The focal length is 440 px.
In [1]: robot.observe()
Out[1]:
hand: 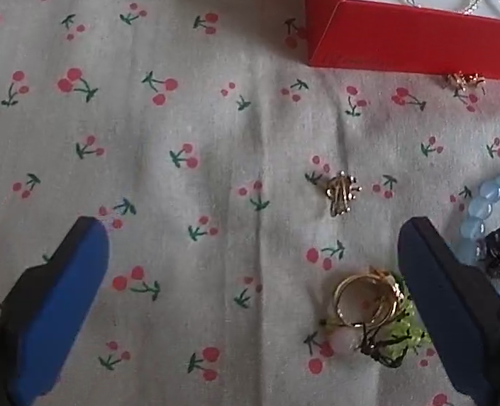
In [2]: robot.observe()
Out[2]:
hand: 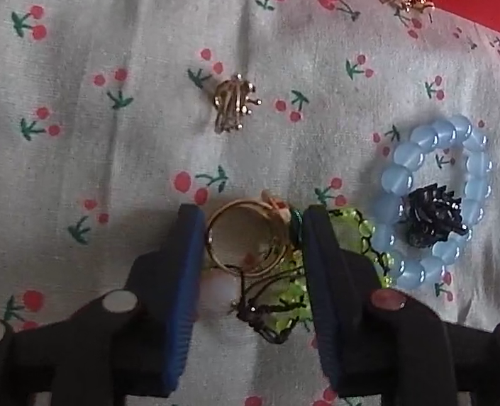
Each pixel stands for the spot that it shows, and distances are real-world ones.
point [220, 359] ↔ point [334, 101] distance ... 0.095 m
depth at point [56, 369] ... 0.065 m
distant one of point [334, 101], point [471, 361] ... Point [334, 101]
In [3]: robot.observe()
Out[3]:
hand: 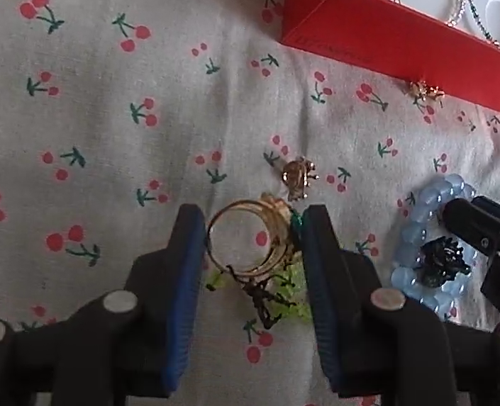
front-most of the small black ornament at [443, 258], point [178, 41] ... Point [178, 41]
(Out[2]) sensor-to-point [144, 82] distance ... 0.123 m
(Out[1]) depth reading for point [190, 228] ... 0.171 m
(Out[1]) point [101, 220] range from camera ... 0.165 m
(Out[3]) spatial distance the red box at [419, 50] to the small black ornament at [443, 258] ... 0.100 m
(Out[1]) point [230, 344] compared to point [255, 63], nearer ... Point [230, 344]
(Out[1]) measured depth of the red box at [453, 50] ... 0.181 m
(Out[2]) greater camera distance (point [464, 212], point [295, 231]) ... Point [464, 212]
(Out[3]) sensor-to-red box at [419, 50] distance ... 0.179 m
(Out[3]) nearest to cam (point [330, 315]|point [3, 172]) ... Point [330, 315]
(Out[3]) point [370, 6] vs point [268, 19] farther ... Point [268, 19]
